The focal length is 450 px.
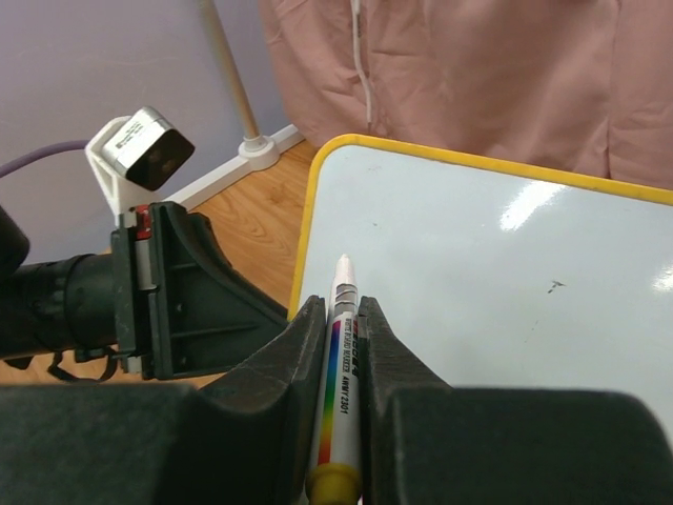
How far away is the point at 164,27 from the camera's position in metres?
0.582

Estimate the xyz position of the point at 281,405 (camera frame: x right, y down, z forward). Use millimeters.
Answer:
(-8, 23, 68)

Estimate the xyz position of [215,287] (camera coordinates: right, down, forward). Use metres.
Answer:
(-0.068, 0.020, 0.259)

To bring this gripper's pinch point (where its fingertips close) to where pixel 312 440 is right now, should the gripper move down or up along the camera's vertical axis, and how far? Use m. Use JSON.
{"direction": "down", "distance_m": 0.018}

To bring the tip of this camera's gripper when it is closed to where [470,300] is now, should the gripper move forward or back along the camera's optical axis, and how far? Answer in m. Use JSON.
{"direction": "forward", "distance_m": 0.070}

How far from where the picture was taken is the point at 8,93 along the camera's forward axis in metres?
0.517

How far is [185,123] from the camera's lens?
0.659m

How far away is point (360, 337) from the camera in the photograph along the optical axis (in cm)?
11.7

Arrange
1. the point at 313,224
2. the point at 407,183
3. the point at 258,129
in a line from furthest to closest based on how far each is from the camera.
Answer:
the point at 258,129, the point at 313,224, the point at 407,183

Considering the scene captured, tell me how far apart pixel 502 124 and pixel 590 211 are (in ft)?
0.493

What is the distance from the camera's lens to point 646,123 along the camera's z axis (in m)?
0.216

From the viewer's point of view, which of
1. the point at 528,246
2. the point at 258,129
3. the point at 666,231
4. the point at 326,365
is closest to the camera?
the point at 326,365

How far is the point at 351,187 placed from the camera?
0.775ft

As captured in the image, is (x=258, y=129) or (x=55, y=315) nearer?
(x=55, y=315)

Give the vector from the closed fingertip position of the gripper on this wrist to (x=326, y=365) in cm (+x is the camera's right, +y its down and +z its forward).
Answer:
(-0.5, 0.9, -4.0)

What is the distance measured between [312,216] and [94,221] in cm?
50.7

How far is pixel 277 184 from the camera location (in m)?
0.656

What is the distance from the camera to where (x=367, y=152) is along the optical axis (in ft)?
0.761

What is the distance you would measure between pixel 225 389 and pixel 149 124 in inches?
9.01

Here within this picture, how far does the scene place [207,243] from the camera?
28.7 cm

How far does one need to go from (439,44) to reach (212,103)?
0.449 meters

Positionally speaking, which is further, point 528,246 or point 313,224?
point 313,224

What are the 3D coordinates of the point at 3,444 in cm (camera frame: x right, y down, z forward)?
(-2.4, 1.4, 3.4)

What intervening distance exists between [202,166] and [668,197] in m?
0.639

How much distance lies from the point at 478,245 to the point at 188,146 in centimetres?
19.4

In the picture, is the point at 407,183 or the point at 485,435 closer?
the point at 485,435

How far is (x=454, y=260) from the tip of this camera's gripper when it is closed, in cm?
9.1
